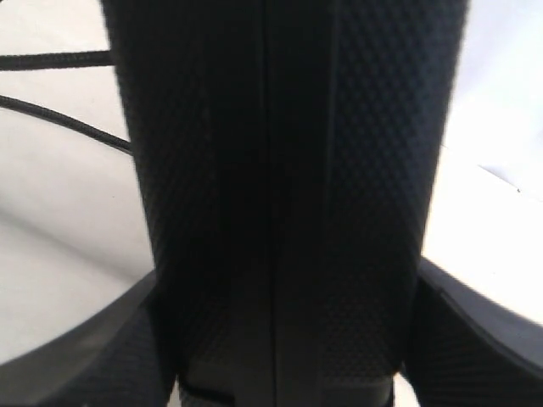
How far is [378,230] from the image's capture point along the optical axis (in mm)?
78

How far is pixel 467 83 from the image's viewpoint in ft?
1.82

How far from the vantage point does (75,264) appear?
0.25m

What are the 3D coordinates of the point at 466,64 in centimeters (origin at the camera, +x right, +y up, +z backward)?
(24.9, 15.7, -53.9)

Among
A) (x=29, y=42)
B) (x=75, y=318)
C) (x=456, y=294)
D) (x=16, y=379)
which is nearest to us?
(x=16, y=379)

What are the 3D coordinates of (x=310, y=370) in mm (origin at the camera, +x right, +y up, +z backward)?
(9, -40, -92)

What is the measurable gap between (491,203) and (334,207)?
1.835 ft

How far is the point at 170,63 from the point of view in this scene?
67 millimetres

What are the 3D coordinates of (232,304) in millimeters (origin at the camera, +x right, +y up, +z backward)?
(-8, -24, -87)

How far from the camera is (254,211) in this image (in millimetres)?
77

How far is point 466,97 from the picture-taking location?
0.57 meters

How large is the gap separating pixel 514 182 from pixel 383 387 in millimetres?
639

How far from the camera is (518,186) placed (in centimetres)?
63.6

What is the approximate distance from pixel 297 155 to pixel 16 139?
0.29 metres

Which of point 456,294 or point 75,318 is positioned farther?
point 75,318

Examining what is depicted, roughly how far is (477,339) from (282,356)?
0.130ft

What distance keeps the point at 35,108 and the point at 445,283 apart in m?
0.32

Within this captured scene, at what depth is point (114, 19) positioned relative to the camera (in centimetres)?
6.7

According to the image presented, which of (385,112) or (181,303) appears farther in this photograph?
(181,303)

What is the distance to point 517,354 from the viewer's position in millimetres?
63

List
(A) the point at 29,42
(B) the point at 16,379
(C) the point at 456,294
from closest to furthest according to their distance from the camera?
(B) the point at 16,379 → (C) the point at 456,294 → (A) the point at 29,42

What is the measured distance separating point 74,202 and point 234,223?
9.21 inches

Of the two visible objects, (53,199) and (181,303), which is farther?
(53,199)
